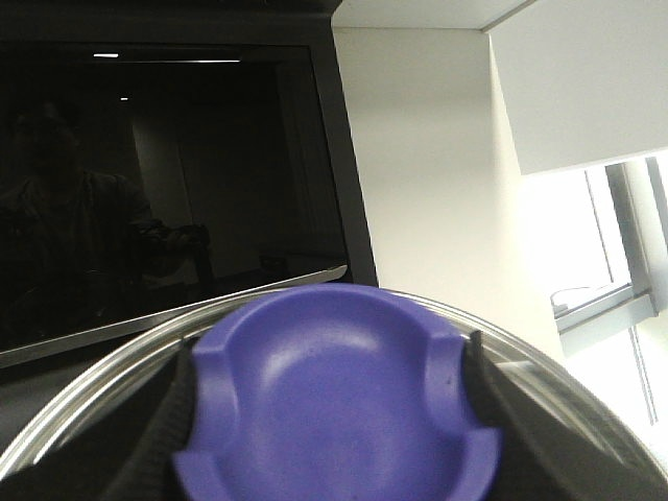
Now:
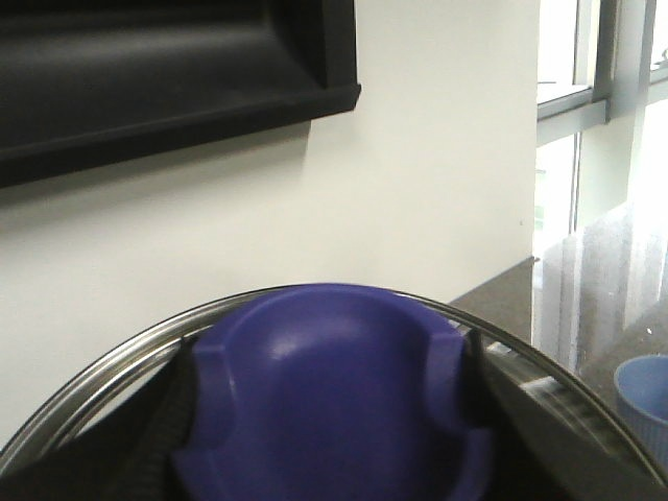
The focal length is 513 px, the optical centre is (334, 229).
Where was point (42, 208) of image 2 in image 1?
hidden
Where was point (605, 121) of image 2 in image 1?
[655, 313]
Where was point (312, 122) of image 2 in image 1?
hidden
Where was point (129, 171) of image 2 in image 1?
hidden
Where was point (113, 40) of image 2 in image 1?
hidden
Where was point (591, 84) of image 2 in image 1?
[628, 281]
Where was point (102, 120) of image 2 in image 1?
hidden
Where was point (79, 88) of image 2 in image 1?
hidden
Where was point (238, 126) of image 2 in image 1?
hidden
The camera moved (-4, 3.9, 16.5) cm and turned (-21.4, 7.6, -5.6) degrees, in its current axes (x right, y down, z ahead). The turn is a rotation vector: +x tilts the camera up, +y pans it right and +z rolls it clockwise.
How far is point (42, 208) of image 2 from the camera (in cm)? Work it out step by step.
Same point in image 1: hidden, so can't triangulate
Estimated depth ≈ 37.5 cm
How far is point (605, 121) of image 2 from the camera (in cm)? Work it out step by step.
Same point in image 1: (655, 313)
Lens distortion: small
Without the rotation = (655, 313) rotated by (21.4, -7.6, 5.6) degrees = (567, 146)
Shift in x = 567 - 605 = -38 px
Pixels from centre = 567 - 334 = 233 px
Depth = (focal length · move right - pixels from centre · move ahead) / shift = (513 · (-4) - 233 · 16.5) / (-38) = (-2052 - 3844.5) / (-38) = -5896.5 / (-38) = 155.2 cm
